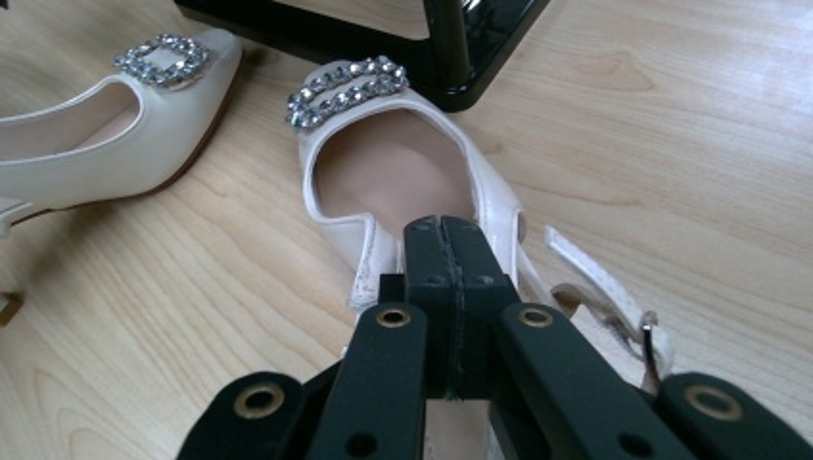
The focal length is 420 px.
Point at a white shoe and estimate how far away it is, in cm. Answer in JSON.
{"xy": [106, 148], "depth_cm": 20.9}
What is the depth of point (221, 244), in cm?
21.9
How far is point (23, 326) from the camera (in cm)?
22.8
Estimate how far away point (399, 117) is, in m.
0.16
